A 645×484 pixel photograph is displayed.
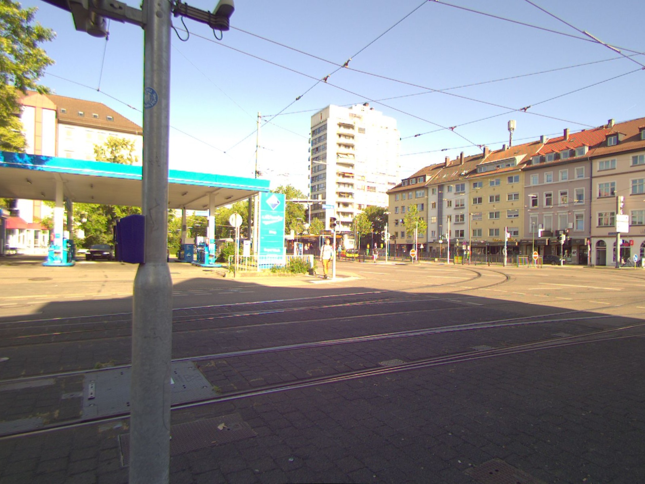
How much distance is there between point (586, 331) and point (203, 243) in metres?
22.7

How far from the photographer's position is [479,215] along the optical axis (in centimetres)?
7023

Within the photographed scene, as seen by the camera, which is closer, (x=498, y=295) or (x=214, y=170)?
(x=498, y=295)

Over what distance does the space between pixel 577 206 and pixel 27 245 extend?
224 ft

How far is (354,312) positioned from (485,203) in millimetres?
67358

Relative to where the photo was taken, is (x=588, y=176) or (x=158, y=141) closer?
(x=158, y=141)

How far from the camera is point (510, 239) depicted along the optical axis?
63.5m

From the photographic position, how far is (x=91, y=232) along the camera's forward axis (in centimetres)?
4848

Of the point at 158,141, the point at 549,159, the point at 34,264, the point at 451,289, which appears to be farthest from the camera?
the point at 549,159

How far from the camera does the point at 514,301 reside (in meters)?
10.0

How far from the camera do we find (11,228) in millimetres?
46279

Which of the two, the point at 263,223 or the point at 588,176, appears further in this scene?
the point at 588,176

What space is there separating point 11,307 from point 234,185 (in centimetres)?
1550

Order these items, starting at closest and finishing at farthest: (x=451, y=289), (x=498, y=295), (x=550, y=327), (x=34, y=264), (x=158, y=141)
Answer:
(x=158, y=141)
(x=550, y=327)
(x=498, y=295)
(x=451, y=289)
(x=34, y=264)

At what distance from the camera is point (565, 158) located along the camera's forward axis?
188 ft

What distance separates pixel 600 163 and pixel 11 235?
74721mm

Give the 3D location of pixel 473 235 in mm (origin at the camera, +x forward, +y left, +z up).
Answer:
(71208, -27122, 1059)

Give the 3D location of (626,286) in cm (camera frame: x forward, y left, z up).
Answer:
(1481, -1144, -160)

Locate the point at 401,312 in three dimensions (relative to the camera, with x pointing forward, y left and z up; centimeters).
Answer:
(811, -161, -138)

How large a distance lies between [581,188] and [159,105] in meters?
65.6

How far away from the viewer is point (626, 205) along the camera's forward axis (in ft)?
166

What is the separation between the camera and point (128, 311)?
7877 mm

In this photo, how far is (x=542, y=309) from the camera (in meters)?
9.00
